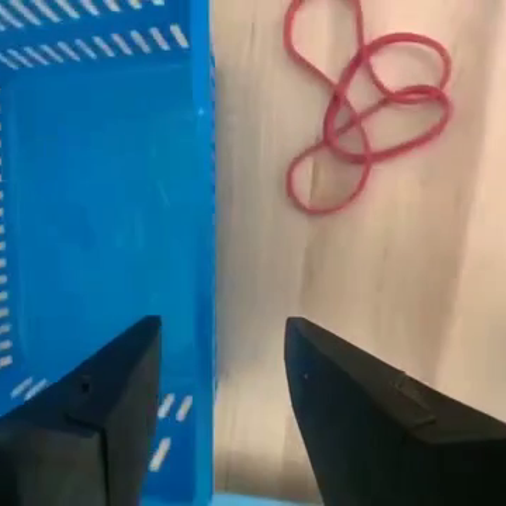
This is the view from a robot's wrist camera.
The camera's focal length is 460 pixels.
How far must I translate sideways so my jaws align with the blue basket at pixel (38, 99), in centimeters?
left 7.2
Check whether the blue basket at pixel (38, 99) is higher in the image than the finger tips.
yes
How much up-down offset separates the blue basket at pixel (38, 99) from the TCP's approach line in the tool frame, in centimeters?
up 5.1
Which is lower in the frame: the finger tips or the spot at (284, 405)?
the spot at (284, 405)
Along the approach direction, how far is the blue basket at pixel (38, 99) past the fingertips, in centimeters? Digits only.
9.8
